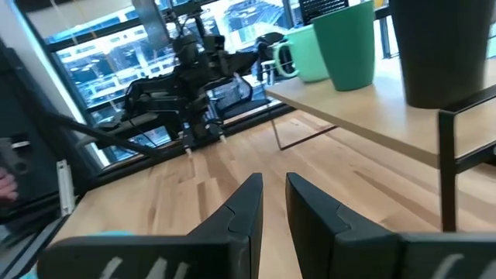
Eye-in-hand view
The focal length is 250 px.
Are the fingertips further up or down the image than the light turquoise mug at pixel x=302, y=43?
down
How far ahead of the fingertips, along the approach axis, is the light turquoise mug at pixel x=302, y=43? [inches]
14.3 inches
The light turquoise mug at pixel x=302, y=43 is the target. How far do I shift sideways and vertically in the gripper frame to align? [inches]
2.9 inches to the right, 2.4 inches up
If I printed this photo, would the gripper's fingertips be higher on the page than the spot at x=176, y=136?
no
